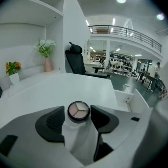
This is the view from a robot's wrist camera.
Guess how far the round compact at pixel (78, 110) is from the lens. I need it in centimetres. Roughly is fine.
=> Roughly 10 cm
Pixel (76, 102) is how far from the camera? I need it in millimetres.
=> Roughly 113 mm
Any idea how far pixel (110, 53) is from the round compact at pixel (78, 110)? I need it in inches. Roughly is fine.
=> Roughly 166 in
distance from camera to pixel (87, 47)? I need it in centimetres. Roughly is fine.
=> Roughly 138 cm
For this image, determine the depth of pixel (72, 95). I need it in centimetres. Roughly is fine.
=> Roughly 16 cm
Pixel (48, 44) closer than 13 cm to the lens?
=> No
